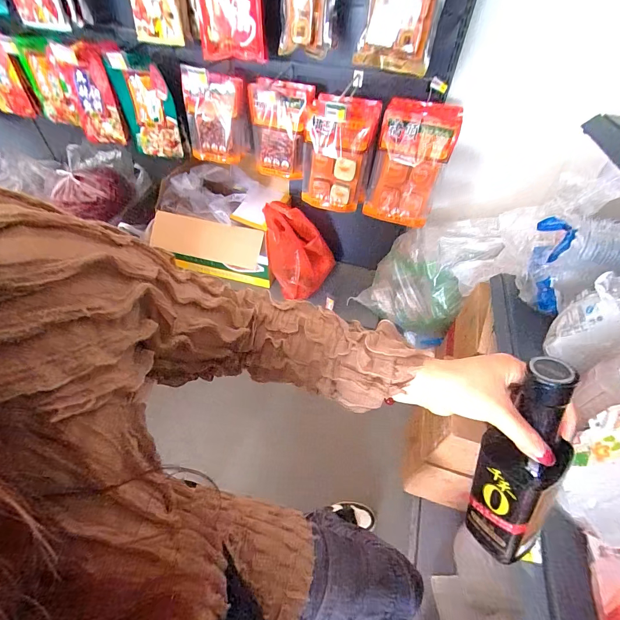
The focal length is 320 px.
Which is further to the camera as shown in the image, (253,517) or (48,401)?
(253,517)

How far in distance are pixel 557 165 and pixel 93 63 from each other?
156.9cm

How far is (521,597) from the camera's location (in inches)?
27.13

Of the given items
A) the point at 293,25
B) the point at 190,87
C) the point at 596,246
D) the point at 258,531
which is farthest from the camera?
the point at 190,87

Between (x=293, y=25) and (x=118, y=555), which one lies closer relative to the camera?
(x=118, y=555)

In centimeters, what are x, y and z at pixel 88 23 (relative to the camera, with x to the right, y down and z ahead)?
(-63.9, -82.6, 93.3)

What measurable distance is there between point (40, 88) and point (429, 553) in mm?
1862

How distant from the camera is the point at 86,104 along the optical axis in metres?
1.051

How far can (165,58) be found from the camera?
910 mm

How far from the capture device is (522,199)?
1.240 meters

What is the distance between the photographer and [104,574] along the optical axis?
154 mm

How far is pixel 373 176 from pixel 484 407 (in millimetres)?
850

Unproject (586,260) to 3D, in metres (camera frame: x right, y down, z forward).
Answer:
(0.551, -0.098, 0.645)

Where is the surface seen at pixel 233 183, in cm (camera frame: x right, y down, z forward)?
(-29.6, -48.8, 125.2)

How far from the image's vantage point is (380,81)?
952 millimetres

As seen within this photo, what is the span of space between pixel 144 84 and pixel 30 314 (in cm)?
114.2

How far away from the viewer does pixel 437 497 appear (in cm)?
85.0

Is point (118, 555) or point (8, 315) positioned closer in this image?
point (8, 315)

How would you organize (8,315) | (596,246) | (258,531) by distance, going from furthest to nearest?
1. (596,246)
2. (258,531)
3. (8,315)

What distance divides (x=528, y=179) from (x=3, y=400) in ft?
4.962

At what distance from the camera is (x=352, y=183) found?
1.005 metres

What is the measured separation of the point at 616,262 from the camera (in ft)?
2.037
